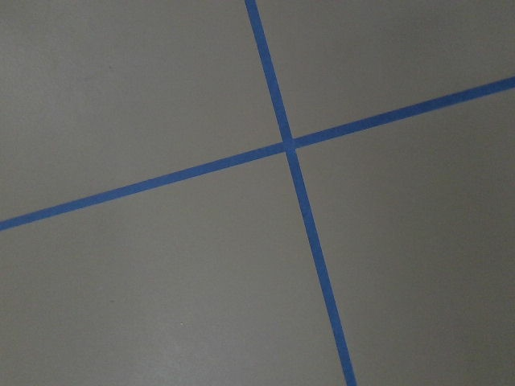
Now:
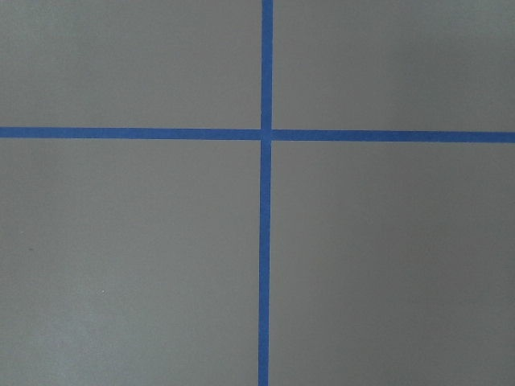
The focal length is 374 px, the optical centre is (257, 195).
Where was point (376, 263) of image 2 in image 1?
[430, 238]
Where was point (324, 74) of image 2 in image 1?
[328, 73]
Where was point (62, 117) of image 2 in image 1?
[109, 179]
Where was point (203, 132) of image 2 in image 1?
[231, 159]
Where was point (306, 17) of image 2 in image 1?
[296, 26]
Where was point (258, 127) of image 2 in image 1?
[280, 140]
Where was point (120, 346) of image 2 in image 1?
[209, 371]
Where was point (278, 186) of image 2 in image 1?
[313, 189]
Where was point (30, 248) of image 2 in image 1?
[112, 300]
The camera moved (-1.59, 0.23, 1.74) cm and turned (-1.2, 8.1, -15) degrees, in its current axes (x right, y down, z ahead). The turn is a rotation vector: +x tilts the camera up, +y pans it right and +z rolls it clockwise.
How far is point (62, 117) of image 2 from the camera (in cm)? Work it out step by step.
In image 1: (109, 179)
Lens distortion: small
Corrected for the turn = (109, 179) rotated by (1.2, -8.1, 15) degrees = (55, 122)
Shift in x = 55 − 62 = -7 px, too small to triangulate
Estimated depth ≈ 34.5 cm
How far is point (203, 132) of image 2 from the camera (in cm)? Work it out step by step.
In image 1: (231, 159)
Lens distortion: small
Corrected for the turn = (231, 159) rotated by (1.2, -8.1, 15) degrees = (189, 138)
Shift in x = 189 − 203 = -14 px
Pixels from centre = 189 − 257 = -68 px
Depth = (focal length × move right − pixels from centre × move ahead) / shift = (374 × (-1.59) − (-68) × 1.74) / (-14) = (-594.66 − (-118.32)) / (-14) = -476.34 / (-14) = 34.0 cm
